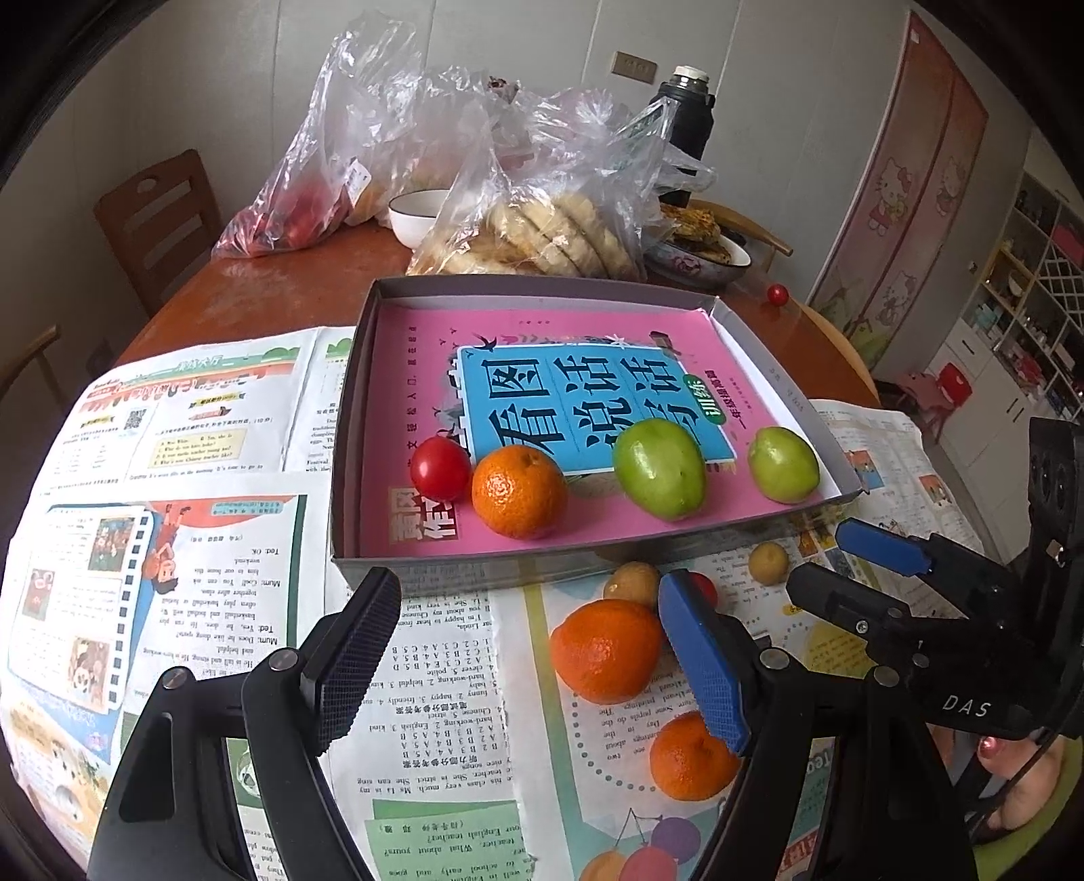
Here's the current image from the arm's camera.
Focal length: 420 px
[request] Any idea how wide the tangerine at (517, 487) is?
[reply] Roughly 1.6 inches.
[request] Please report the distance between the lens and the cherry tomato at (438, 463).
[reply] Roughly 7.2 inches.
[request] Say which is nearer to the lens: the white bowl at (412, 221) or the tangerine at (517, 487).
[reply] The tangerine.
